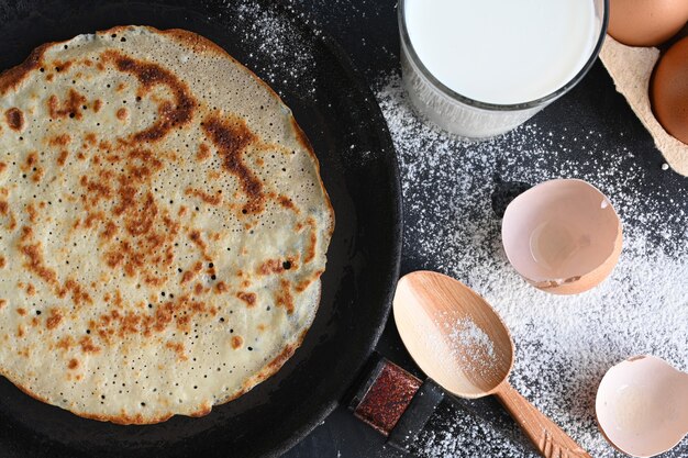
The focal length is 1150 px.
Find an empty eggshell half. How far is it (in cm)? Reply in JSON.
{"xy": [562, 236], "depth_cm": 43.2}
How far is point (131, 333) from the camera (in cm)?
39.9
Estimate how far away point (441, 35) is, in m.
0.390
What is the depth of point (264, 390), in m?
0.410
